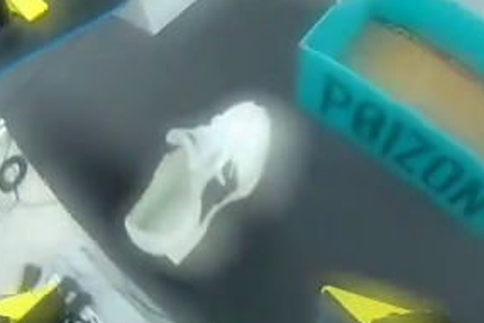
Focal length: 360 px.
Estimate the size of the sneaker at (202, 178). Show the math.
Physical size ≈ 27.0 cm
Edge pixels: (164, 257), (240, 102)
Apparent size = √((240 - 164)² + (257 - 102)²) = 173 px
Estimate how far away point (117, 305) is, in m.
1.173
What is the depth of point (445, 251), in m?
0.442
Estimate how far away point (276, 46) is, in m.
0.667
